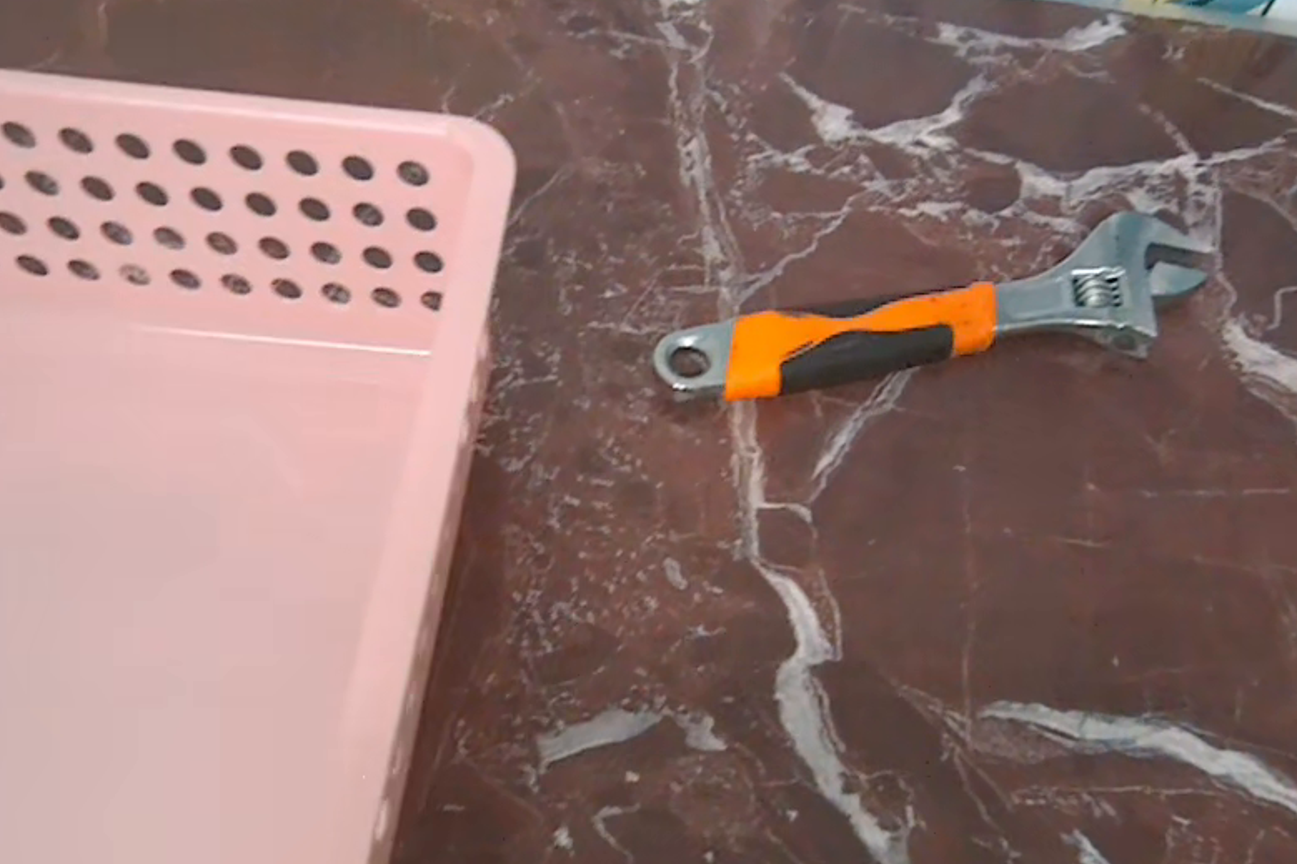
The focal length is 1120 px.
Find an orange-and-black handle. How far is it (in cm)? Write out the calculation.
Location: (766, 352)
Opposite edges: (657, 367), (997, 324)
Size in the image = sqrt((997 - 657)^2 + (367 - 324)^2) = 343 px
Real size ≈ 11.5 cm
Distance = focal length * real size / size in the image = 1120 * 11.5 / 343 = 37.6 cm
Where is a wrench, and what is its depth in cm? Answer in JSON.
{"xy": [1133, 268], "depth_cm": 39.9}
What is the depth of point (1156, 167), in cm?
45.1
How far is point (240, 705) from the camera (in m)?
0.29
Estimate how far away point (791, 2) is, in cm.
48.3
